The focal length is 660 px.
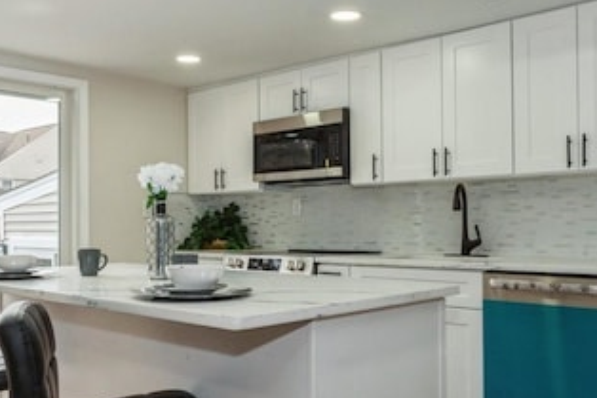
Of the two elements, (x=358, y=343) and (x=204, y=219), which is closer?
(x=358, y=343)

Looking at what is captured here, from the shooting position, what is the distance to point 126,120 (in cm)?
474

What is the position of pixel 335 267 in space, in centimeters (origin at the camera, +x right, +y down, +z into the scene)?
(21, 40, 376)

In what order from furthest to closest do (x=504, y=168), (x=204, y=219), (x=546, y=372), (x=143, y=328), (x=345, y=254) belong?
(x=204, y=219) → (x=345, y=254) → (x=504, y=168) → (x=546, y=372) → (x=143, y=328)

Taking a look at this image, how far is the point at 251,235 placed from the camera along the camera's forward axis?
510 cm

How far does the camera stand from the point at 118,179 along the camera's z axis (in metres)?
4.66

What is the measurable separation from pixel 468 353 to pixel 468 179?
3.32 ft

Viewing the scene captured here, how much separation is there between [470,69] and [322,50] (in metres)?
0.95

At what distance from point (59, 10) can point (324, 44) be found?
4.79ft

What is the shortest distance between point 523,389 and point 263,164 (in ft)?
7.35

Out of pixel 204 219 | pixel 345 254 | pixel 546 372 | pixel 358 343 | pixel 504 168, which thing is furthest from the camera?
pixel 204 219

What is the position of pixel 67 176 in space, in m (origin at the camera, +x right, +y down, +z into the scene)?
(-1.57, -0.15, 4.49)

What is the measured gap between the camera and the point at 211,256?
4.60m

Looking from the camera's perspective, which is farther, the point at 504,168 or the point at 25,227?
the point at 25,227

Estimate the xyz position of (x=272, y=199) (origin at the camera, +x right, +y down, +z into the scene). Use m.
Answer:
(-0.19, 0.01, 4.96)

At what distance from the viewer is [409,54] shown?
3.79 metres

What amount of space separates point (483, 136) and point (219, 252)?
201 cm

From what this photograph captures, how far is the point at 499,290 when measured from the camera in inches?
118

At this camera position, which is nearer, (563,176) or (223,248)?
(563,176)

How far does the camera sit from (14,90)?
4278mm

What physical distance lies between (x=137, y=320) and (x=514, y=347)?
1714 millimetres

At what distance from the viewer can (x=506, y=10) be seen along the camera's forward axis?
325 centimetres

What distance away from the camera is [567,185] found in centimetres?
345
